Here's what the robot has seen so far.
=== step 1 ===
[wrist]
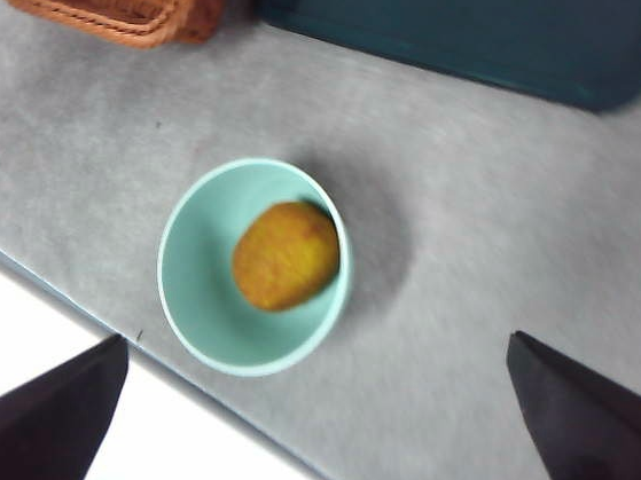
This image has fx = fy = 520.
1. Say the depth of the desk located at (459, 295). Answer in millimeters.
Somewhere near 300 mm.
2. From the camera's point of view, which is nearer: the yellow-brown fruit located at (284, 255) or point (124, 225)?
Looks like the yellow-brown fruit located at (284, 255).
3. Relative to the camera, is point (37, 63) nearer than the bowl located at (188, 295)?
nope
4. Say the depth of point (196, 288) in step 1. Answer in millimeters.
324 mm or so.
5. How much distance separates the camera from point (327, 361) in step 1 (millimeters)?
325 mm, roughly.
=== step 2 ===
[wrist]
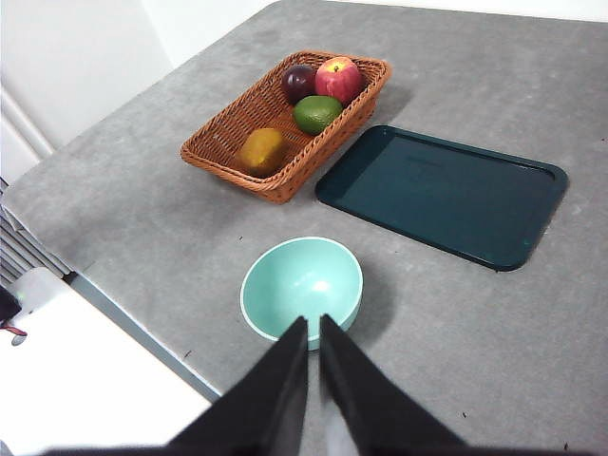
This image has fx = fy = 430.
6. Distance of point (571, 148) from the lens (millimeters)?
About 520 mm.
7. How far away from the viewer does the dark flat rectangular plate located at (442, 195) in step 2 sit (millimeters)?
The depth is 514 mm.
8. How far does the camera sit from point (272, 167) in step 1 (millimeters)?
Approximately 296 mm.
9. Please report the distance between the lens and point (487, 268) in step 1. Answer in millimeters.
296 mm, roughly.
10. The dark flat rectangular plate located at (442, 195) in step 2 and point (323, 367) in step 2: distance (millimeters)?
Just about 440 mm.
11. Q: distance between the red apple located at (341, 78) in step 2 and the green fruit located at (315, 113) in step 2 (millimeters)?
~64 mm
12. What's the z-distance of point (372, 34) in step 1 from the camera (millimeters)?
Approximately 335 mm.
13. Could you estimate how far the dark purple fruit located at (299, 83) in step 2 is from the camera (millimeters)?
The dark purple fruit located at (299, 83) in step 2 sits about 647 mm away.
